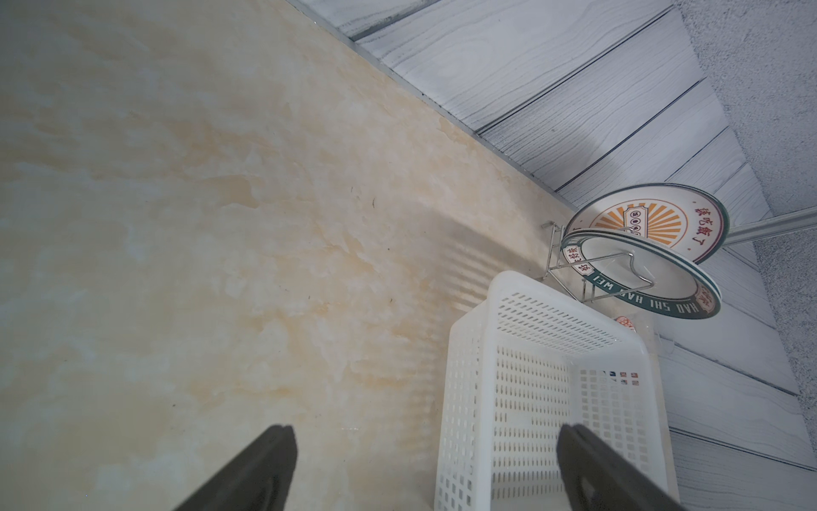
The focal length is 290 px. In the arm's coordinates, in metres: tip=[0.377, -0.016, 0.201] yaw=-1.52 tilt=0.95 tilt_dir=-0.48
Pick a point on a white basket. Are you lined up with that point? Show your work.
White basket: pixel (540, 357)
Where the gripper would land, going straight down: (288, 391)
Gap right in the picture ≈ 0.351 m
Gap up in the picture ≈ 0.031 m
Picture right, in the arm's axes = (cos(yaw), sin(yaw)) = (cos(-1.52), sin(-1.52)) = (0.051, -0.999)
Picture up, in the arm's axes = (-sin(yaw), cos(yaw)) = (0.999, 0.051)
Move = gap right × picture right + gap up × picture up = 0.351 × (0.051, -0.999) + 0.031 × (0.999, 0.051) = (0.049, -0.349) m
Target = tip + move = (0.377, -0.016) + (0.049, -0.349) = (0.426, -0.365) m
Distance to move = √(0.049² + (-0.349)²) = 0.352 m
Lined up (within 0.02 m)? 0.352 ≥ 0.02, so no
